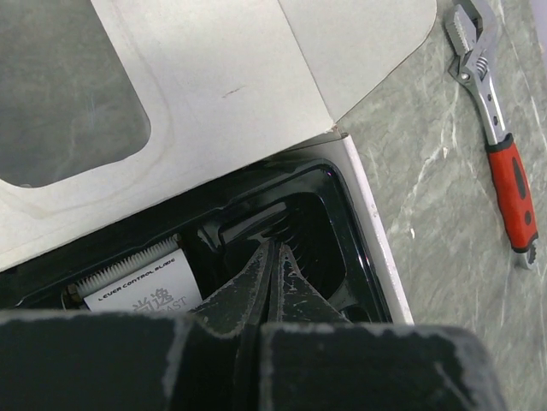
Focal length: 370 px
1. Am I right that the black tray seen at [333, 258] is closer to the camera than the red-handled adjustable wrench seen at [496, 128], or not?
Yes.
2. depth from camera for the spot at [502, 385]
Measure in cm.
33.5
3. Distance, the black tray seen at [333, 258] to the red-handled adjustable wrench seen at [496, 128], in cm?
23.5
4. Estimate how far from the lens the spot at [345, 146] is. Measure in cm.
15.9
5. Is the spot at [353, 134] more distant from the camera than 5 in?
Yes.
